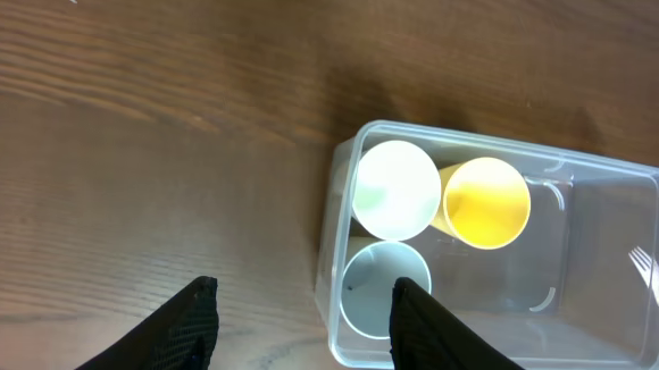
Q1. Relative to the gripper, how far over to the left or right is the yellow cup at (483,212) (centimeters)?
A1. right 16.9

Q2. Relative to the gripper, how far over to the left or right is the white cup at (398,193) (centimeters)?
A2. right 8.1

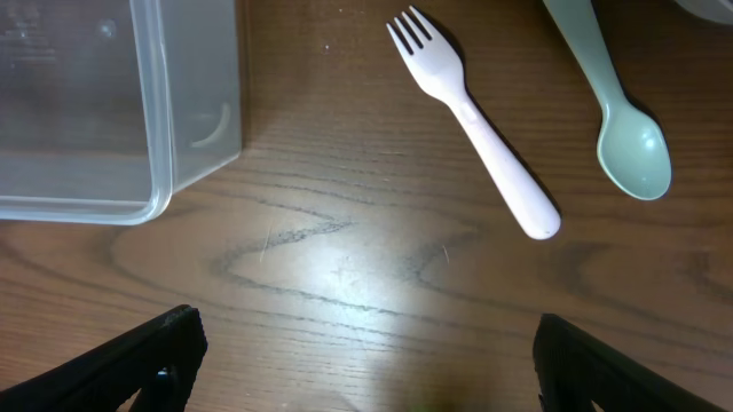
Q3. Relative to the gripper, how far over to the left or right is the spoon (centimeters)?
A3. right 14.8

Q4. Relative to the gripper, how far over to the left or right is the fork (centimeters)?
A4. right 3.7

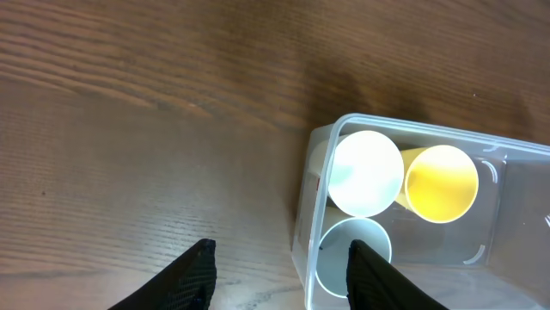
Q5. Relative to the gripper, how far over to the left or right is the yellow cup at (438,193) (centimeters)?
A5. right 17.2

Q6. Relative to the gripper, how far over to the left or right is the white cup at (365,181) (centimeters)?
A6. right 8.3

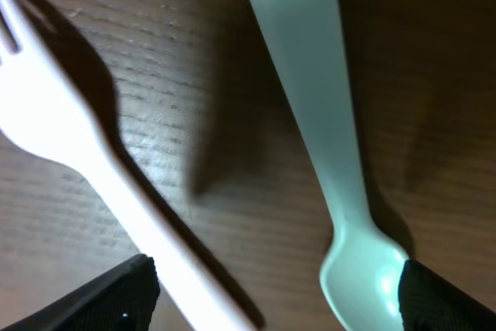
Q7. Relative to the gripper, how far over to the left or right is the spoon (centimeters)?
A7. right 0.5

